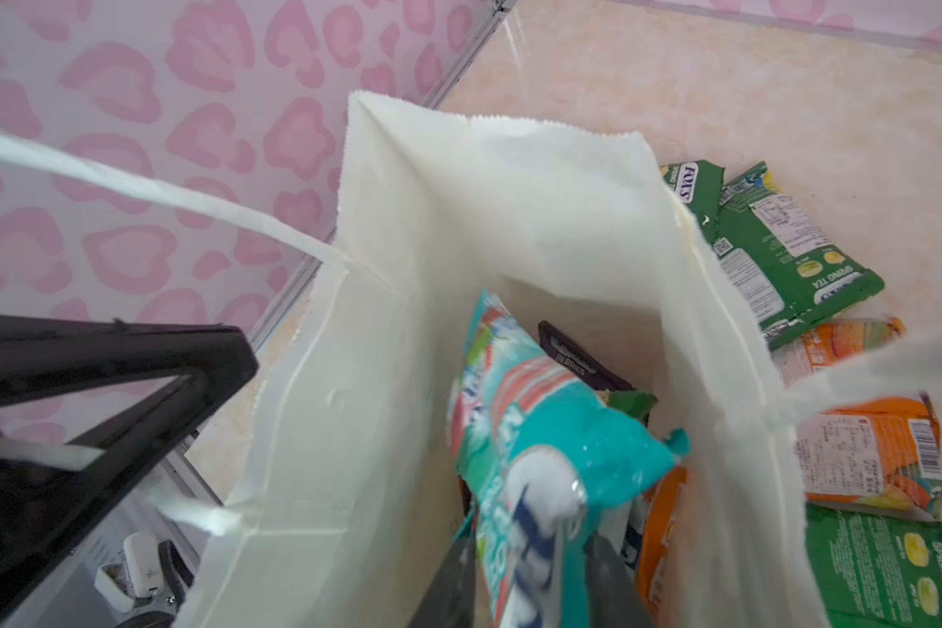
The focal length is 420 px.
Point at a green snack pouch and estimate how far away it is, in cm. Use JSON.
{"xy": [793, 274], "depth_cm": 32.0}
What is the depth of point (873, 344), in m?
0.302
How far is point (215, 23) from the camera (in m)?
0.402
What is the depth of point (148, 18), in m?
0.365
